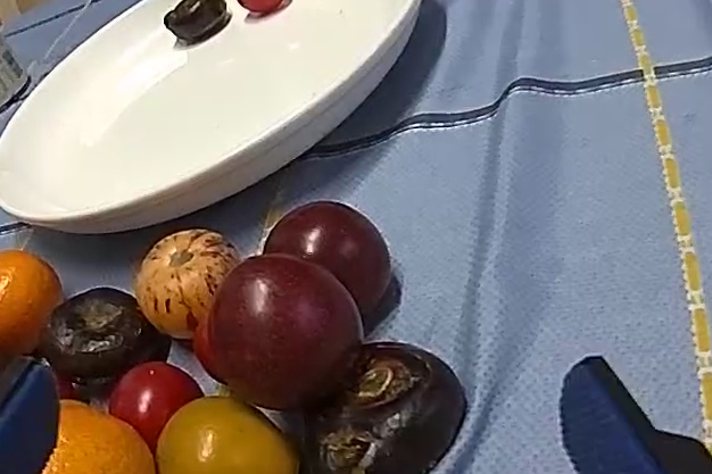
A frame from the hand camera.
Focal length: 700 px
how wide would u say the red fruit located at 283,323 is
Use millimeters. 39 millimeters.
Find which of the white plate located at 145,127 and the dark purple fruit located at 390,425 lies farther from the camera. The white plate.
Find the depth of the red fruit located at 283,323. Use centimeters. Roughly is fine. 17 centimeters.
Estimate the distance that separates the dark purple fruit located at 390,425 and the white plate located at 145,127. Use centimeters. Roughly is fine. 26 centimeters.
